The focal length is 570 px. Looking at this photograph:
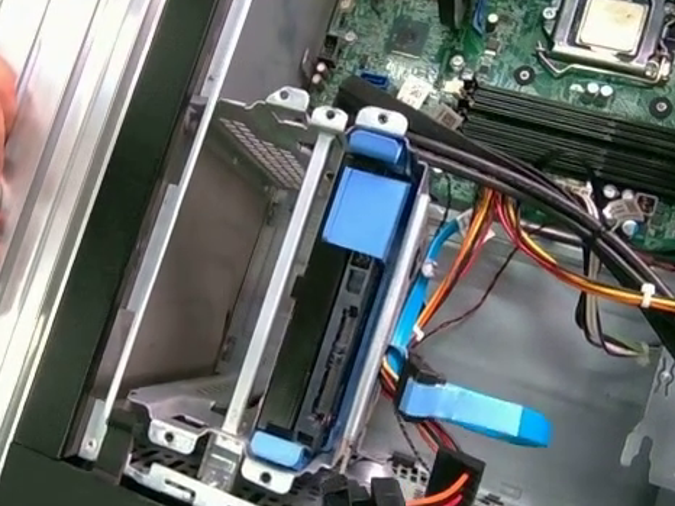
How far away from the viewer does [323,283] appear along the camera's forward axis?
7.68 inches

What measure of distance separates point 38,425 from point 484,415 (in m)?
0.141

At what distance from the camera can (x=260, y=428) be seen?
0.189 metres

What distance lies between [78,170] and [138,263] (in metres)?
0.240

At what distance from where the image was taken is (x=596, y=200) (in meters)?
0.307

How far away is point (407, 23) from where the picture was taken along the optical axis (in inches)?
13.80

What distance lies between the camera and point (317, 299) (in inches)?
7.67

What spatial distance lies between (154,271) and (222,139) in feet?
0.295

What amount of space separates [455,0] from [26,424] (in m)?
0.269

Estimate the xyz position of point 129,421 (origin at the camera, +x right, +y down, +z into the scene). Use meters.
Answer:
(-0.068, 0.055, 0.184)

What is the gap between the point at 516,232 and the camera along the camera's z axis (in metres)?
0.262

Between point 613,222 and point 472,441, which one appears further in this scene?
point 472,441

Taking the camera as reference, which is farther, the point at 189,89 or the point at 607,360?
the point at 607,360

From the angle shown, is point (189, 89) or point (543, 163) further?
point (543, 163)

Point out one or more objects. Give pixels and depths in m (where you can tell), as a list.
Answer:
- flat blue data cable (483,412)
- disk (346,302): 0.195 m
- perforated metal drive cage (251,276): 0.356 m

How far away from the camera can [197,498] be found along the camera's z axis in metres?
0.177

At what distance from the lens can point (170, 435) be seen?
0.192m

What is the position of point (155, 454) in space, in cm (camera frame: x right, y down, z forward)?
(-6.1, 6.8, 18.9)
